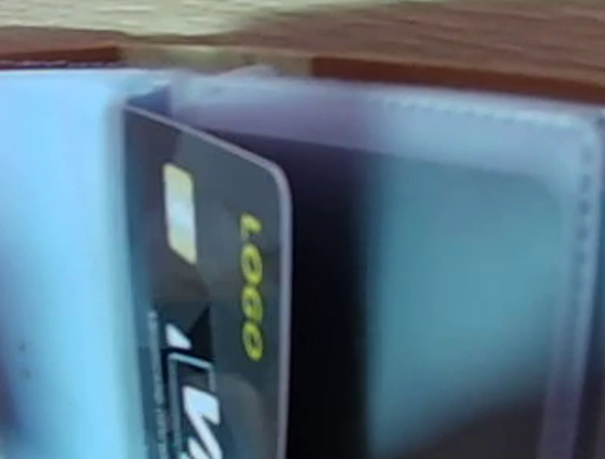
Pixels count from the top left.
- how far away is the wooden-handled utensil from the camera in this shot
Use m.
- I don't see the wooden-handled utensil anywhere in the frame.
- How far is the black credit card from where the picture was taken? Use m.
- The scene depth at the black credit card is 0.103 m.
